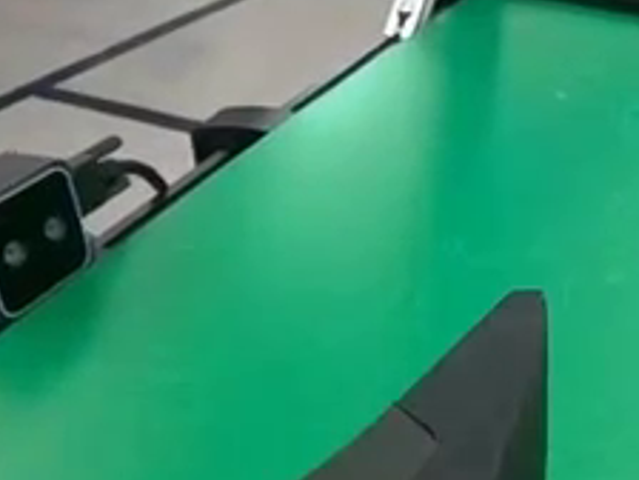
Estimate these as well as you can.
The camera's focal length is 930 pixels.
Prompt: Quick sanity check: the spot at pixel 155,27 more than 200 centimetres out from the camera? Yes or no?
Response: yes

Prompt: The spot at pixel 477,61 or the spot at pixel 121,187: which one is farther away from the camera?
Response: the spot at pixel 477,61

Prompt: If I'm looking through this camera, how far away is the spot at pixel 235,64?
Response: 252.3 centimetres

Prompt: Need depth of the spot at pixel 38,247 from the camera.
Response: 34.3 centimetres

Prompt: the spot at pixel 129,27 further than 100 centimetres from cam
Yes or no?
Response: yes

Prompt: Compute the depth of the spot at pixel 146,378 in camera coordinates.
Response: 31.3 centimetres

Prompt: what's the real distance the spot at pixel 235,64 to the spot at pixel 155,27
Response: 39.0 centimetres

